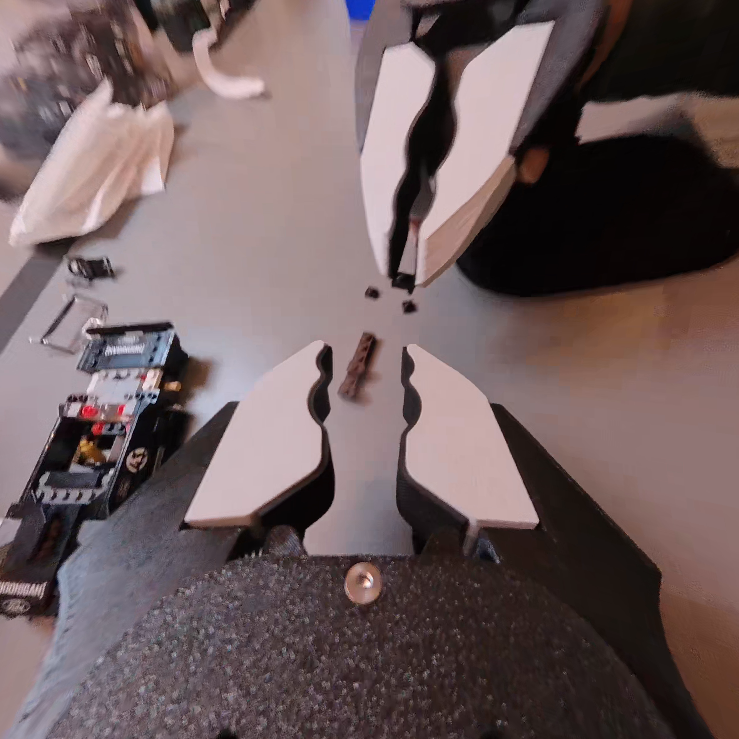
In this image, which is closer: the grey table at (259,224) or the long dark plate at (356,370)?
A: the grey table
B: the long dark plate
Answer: B
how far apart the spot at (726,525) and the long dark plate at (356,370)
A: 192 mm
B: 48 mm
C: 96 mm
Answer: A
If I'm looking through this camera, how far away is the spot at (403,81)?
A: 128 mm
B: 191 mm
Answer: A
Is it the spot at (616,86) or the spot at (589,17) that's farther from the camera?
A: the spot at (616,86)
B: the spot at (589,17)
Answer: A
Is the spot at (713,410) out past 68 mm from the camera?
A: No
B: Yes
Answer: B
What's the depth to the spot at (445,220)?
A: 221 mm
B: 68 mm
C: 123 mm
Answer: C
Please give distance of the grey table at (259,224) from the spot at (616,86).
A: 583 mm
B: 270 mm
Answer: B
